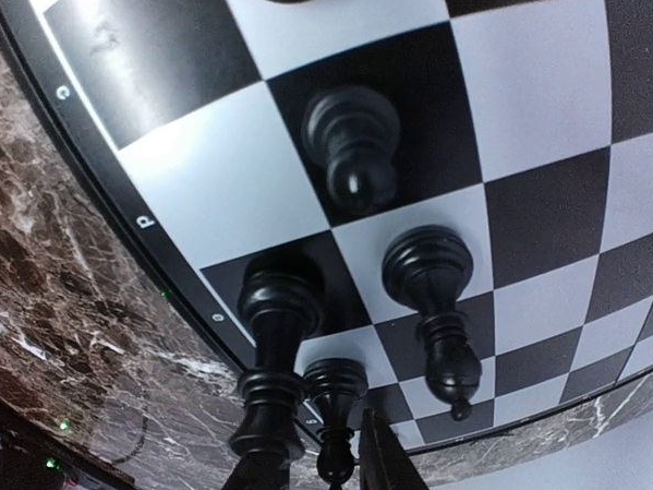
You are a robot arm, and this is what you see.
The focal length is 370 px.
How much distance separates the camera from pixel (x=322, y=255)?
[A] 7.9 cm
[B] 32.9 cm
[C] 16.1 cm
[A]

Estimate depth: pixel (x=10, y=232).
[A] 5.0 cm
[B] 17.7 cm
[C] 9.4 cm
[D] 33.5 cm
[C]

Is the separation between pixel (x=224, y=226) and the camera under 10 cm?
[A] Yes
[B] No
[A]

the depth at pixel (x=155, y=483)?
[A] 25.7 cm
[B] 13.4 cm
[A]

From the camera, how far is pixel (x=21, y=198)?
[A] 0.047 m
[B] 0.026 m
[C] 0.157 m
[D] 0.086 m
[D]

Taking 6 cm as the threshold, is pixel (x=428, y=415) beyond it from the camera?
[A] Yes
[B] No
[A]

